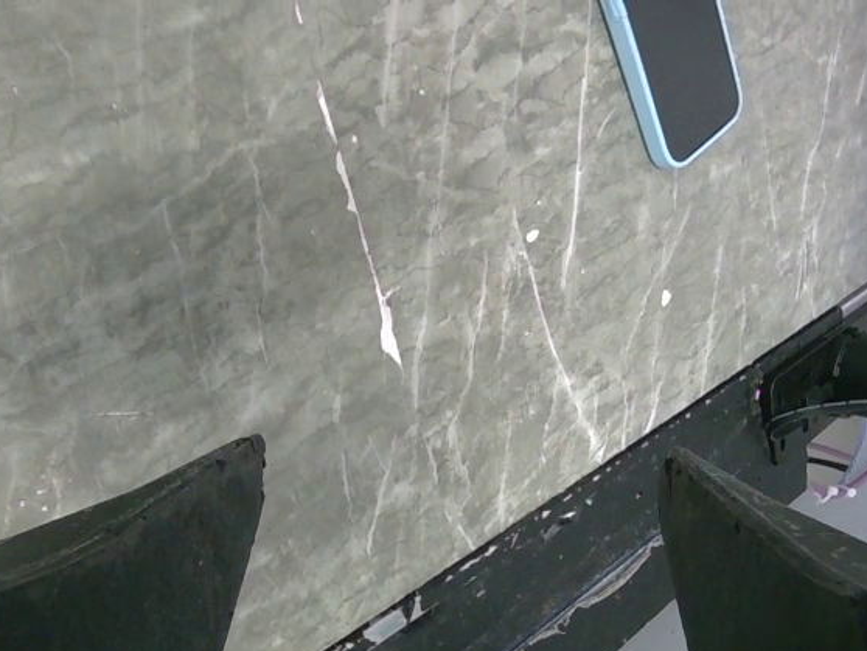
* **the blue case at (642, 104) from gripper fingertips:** 25.3 cm.
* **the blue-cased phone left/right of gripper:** Right.
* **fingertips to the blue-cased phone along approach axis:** 26.1 cm.
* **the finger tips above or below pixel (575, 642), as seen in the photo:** Above.
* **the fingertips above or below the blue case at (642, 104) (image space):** Below.
